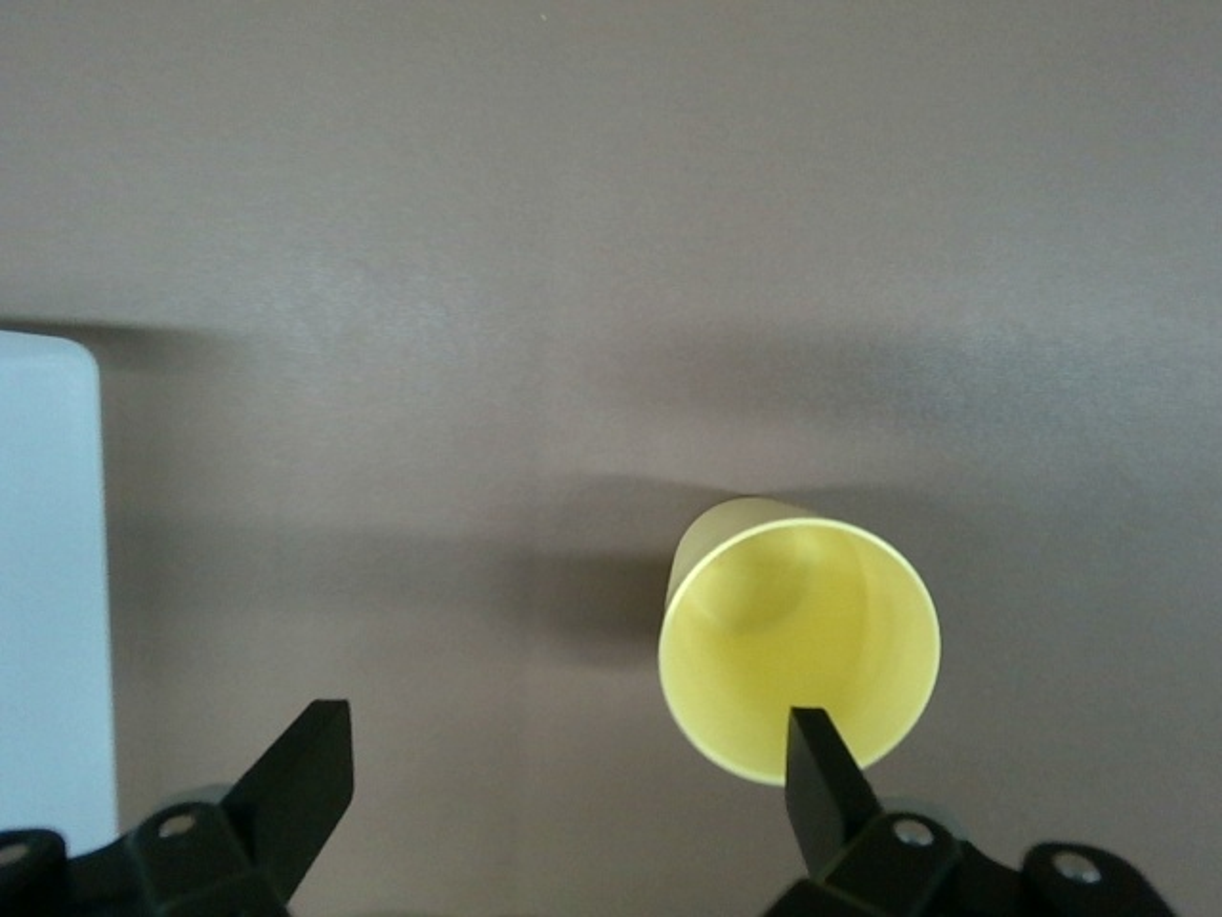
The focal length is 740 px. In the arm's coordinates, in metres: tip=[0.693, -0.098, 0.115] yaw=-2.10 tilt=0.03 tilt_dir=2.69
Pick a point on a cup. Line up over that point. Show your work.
Cup: pixel (795, 610)
Spot straight below the gripper: (589, 593)
Error right in the picture ≈ 0.077 m
Error up in the picture ≈ -0.007 m
Picture right, in the arm's axes = (cos(yaw), sin(yaw)) = (cos(-2.10), sin(-2.10)) = (-0.505, -0.863)
Picture up, in the arm's axes = (-sin(yaw), cos(yaw)) = (0.863, -0.505)
Move = error right · picture right + error up · picture up = 0.077 · (-0.505, -0.863) + (-0.007) · (0.863, -0.505) = (-0.045, -0.063) m
New position = tip + move = (0.693, -0.098) + (-0.045, -0.063) = (0.648, -0.161) m
Length of the move = √((-0.045)² + (-0.063)²) = 0.077 m
Lined up before moving (within 0.02 m)? 0.077 ≥ 0.02, so no
